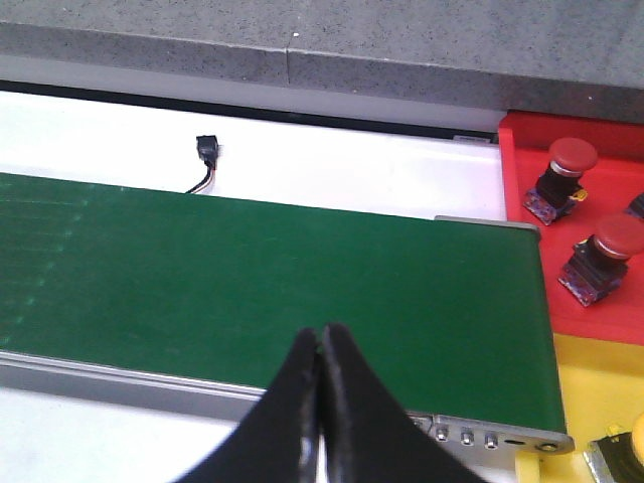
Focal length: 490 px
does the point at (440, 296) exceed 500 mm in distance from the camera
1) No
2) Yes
1) No
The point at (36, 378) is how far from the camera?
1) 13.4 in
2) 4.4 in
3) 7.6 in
1) 13.4 in
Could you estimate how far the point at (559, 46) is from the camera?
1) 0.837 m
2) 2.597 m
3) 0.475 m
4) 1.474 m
3) 0.475 m
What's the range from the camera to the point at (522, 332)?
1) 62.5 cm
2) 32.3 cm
2) 32.3 cm
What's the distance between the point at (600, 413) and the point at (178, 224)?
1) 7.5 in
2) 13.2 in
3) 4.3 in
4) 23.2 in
2) 13.2 in
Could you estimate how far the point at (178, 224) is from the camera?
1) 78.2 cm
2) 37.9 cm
2) 37.9 cm
